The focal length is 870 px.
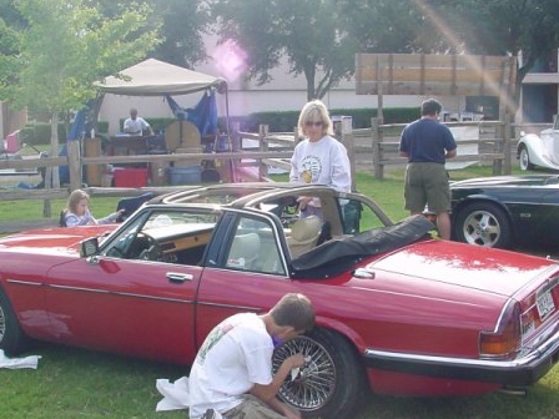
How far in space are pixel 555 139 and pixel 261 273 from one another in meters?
15.1

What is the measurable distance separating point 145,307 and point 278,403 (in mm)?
1225

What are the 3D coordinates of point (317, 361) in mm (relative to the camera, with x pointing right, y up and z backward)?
(216, -862, -4952)

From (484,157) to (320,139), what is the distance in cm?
1208

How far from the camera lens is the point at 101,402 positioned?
543 centimetres

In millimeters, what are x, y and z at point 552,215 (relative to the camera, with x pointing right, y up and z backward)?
(2947, -62, -9540)

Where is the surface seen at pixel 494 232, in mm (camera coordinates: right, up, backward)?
(2412, -260, -9863)

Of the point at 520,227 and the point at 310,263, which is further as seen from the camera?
the point at 520,227

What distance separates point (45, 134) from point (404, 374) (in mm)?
37030

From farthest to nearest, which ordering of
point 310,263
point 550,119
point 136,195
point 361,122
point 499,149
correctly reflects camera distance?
point 550,119
point 361,122
point 499,149
point 136,195
point 310,263

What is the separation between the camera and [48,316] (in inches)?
237

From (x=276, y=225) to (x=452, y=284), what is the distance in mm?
1105

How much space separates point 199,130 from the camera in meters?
20.0

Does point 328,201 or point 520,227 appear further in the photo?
point 520,227

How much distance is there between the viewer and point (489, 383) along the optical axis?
4.50 metres

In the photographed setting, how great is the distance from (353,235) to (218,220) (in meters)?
0.99

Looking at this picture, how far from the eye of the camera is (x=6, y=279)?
20.2 ft

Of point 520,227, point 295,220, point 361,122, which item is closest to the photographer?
point 295,220

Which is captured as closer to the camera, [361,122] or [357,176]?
[357,176]

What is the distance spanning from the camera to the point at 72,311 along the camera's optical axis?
5863mm

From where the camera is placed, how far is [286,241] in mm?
5392

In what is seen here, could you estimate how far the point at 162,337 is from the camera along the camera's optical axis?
5504 millimetres

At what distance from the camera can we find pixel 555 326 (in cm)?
517
